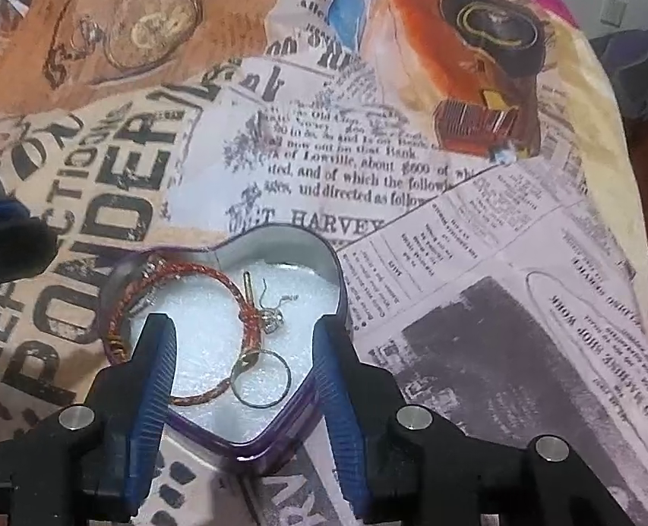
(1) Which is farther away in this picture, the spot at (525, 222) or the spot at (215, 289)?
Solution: spot at (525, 222)
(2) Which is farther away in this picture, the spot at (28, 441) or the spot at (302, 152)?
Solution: spot at (302, 152)
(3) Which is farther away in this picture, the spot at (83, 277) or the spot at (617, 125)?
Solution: spot at (617, 125)
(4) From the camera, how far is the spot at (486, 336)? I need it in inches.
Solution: 7.6
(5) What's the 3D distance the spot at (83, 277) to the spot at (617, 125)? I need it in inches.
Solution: 22.3
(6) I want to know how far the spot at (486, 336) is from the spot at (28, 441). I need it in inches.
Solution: 6.8
